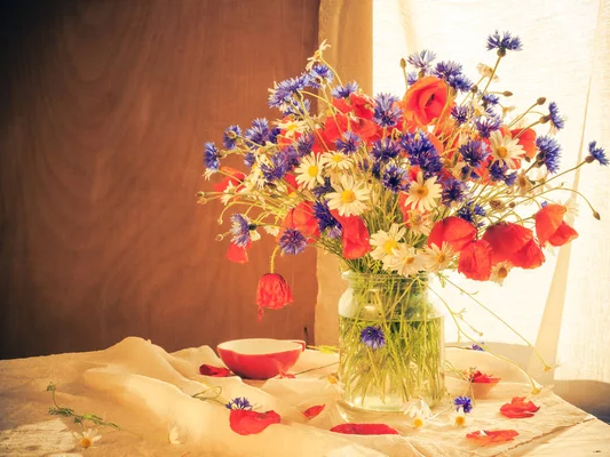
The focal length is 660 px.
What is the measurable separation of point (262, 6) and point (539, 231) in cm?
126

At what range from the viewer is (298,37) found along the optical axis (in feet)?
6.00

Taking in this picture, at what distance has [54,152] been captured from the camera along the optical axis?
67.1 inches

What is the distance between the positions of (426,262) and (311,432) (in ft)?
0.79

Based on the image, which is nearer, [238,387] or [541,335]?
[238,387]

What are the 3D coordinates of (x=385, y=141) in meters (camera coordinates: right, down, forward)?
(0.09, -0.10, 0.77)

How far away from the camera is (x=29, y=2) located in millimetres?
1674

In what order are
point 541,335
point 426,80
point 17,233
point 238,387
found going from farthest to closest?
1. point 17,233
2. point 541,335
3. point 238,387
4. point 426,80

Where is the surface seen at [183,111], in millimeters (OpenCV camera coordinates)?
(-327, -316, 1776)

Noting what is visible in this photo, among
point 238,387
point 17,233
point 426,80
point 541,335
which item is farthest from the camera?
point 17,233

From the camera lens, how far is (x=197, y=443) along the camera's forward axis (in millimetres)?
850

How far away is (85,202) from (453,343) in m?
1.00

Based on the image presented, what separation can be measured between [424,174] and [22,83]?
4.25 feet

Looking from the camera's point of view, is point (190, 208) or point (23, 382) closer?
point (23, 382)

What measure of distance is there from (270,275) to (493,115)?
0.37 meters

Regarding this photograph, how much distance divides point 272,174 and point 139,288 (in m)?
1.03

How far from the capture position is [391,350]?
2.90 feet

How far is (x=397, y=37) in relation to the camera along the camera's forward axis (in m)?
1.59

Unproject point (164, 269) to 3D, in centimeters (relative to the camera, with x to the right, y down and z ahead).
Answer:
(-38, 11, 178)

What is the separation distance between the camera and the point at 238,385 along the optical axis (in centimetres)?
98

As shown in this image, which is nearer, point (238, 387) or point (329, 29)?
point (238, 387)

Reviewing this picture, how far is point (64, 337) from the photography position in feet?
5.71

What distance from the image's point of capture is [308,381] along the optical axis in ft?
3.52
